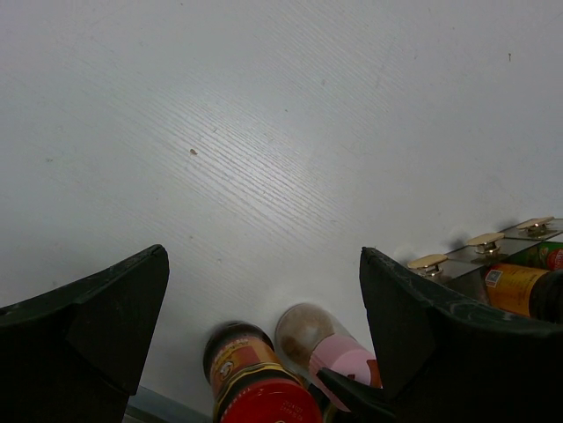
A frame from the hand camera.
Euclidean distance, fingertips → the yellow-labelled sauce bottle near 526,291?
0.295 m

